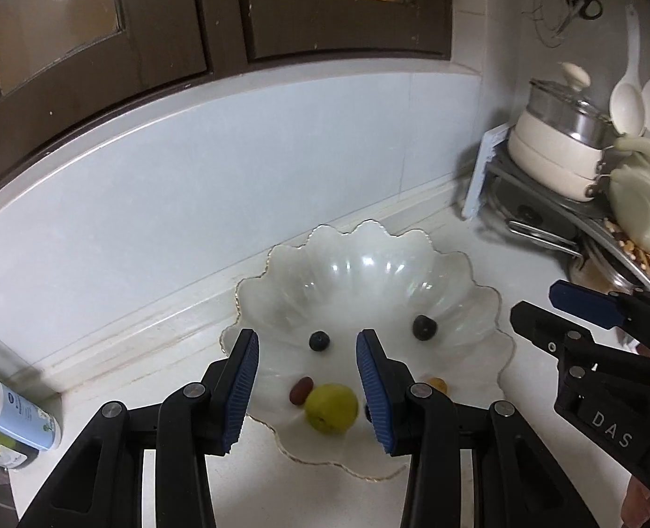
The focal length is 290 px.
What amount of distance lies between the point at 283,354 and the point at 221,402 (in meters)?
0.234

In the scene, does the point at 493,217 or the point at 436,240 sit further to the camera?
the point at 493,217

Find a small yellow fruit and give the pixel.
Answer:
(436, 384)

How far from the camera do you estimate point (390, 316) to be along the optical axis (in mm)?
333

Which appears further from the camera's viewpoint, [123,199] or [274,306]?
[274,306]

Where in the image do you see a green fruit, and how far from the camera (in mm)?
(330, 407), 221 mm

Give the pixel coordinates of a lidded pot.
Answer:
[558, 142]

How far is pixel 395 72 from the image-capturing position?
273mm

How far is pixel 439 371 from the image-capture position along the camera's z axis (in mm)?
277

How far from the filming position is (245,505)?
0.636ft

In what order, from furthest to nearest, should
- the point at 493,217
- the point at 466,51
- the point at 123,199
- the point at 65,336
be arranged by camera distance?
the point at 493,217 > the point at 466,51 > the point at 65,336 > the point at 123,199

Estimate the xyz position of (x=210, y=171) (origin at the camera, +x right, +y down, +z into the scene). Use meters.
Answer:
(-0.103, -0.084, 0.238)

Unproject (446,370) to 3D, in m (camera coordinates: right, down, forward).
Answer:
(0.131, 0.114, 0.274)

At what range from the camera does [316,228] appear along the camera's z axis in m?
0.347

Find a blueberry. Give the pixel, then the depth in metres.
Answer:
(320, 341), 0.300 metres

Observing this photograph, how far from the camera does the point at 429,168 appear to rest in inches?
16.53

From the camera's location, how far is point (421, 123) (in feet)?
1.137

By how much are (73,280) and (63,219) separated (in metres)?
0.070

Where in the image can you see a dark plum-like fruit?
(424,328)

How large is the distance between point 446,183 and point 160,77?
45.9 cm

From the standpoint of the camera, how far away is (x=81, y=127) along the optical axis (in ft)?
0.593

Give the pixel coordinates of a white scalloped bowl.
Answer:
(372, 267)

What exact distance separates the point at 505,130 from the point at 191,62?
0.458 metres
